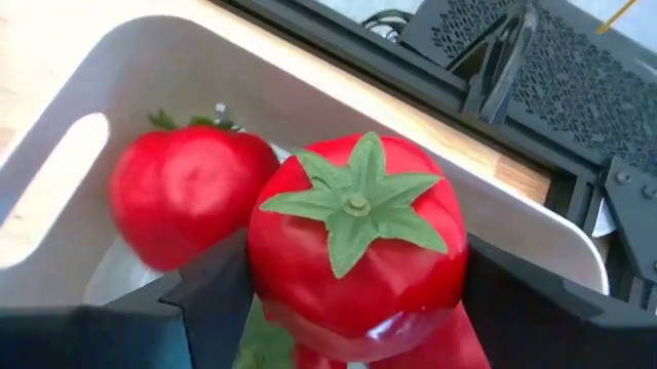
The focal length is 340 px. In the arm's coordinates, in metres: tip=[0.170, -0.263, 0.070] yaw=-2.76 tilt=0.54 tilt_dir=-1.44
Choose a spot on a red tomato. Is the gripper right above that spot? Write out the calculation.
Red tomato: at (353, 255)
Spot straight below the gripper: (363, 243)
Gap right in the image: about -0.011 m
Gap up in the image: about -0.002 m
Image right, in the arm's axes = (cos(yaw), sin(yaw)) = (cos(-2.76), sin(-2.76)) = (-0.928, -0.372)
Image up, in the arm's axes = (-sin(yaw), cos(yaw)) = (0.372, -0.928)
Move = gap right * image right + gap up * image up = -0.011 * (-0.928, -0.372) + (-0.002) * (0.372, -0.928) = (0.009, 0.006) m
Target = tip + move = (0.170, -0.263) + (0.009, 0.006) = (0.179, -0.257) m
Distance to move = sqrt(0.009^2 + 0.006^2) = 0.011 m
Lined up (within 0.02 m)? 0.011 < 0.02, so yes
